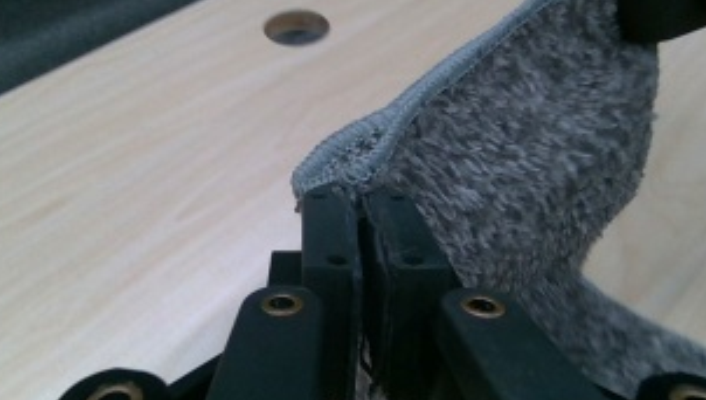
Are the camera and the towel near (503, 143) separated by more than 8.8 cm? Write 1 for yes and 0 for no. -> 1
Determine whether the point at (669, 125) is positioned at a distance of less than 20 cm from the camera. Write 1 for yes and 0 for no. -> 0
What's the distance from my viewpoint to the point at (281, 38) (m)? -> Roughly 0.37 m.
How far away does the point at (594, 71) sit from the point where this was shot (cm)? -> It's roughly 16 cm from the lens.
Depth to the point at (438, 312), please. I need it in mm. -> Maybe 75 mm.
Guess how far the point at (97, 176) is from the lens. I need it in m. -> Looks like 0.28 m.
